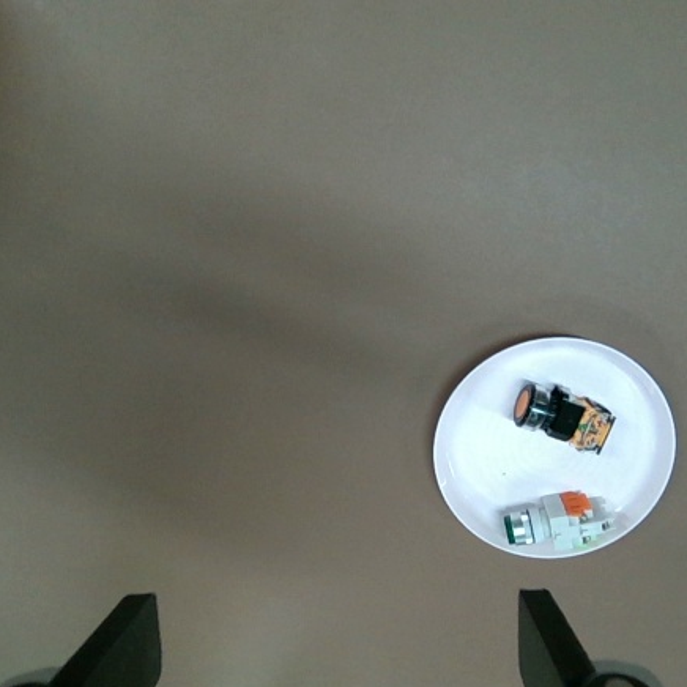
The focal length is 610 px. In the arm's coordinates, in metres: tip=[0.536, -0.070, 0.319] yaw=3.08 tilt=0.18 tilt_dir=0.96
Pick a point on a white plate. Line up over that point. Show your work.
White plate: pixel (495, 465)
Where the gripper would land: (399, 346)
Offset right in the picture ≈ 0.078 m
Offset up in the picture ≈ -0.097 m
Picture right, in the arm's axes = (cos(yaw), sin(yaw)) = (cos(3.08), sin(3.08)) = (-0.998, 0.062)
Picture up, in the arm's axes = (-sin(yaw), cos(yaw)) = (-0.062, -0.998)
Move = offset right × picture right + offset up × picture up = 0.078 × (-0.998, 0.062) + (-0.097) × (-0.062, -0.998) = (-0.072, 0.102) m
Target = tip + move = (0.536, -0.070) + (-0.072, 0.102) = (0.464, 0.032) m
Distance to move = √((-0.072)² + 0.102²) = 0.125 m
Already lined up (within 0.02 m)? 0.125 ≥ 0.02, so no
